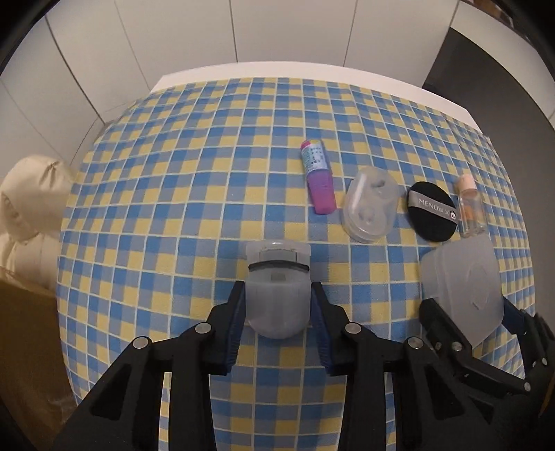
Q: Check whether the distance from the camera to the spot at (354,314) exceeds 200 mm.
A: no
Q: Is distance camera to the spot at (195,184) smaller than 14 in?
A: yes
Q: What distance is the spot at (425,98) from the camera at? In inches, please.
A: I'd estimate 8.4 in.
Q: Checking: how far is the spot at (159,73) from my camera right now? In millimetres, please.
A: Around 677 mm.
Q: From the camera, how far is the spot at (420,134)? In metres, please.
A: Close to 0.181 m.
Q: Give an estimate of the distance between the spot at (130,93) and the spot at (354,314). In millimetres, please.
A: I get 1296 mm.
